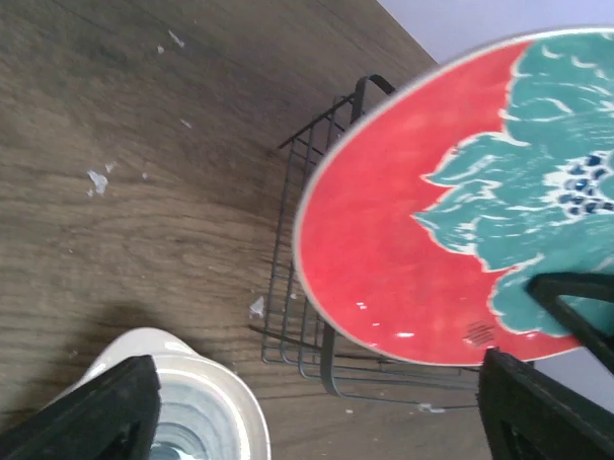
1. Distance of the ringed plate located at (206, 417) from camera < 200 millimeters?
no
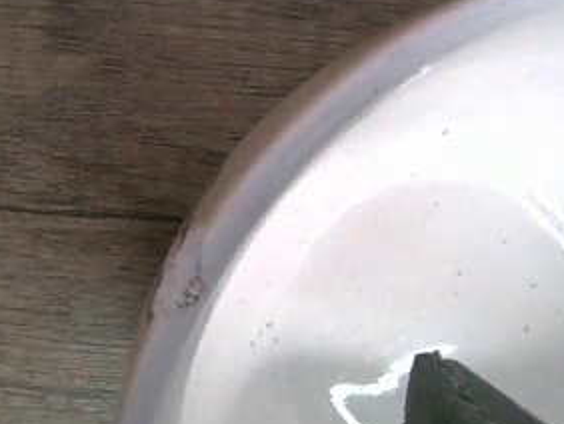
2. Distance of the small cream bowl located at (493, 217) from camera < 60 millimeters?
no
